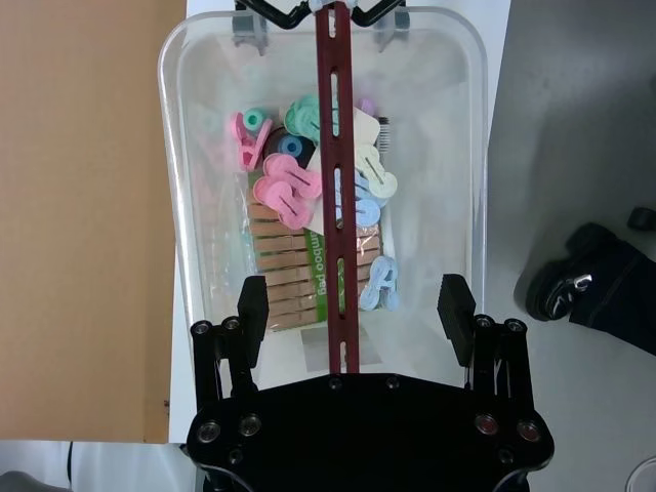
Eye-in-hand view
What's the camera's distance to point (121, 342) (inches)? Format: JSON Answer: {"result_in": 17.4}
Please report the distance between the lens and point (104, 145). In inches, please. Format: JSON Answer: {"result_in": 15.9}
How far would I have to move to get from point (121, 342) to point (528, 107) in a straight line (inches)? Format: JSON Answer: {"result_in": 41.6}
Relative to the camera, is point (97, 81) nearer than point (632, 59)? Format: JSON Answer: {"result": true}
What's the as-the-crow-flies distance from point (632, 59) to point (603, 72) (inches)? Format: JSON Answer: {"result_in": 3.0}
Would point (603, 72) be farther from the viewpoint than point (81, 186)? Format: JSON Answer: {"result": true}
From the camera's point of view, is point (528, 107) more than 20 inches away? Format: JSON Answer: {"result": true}
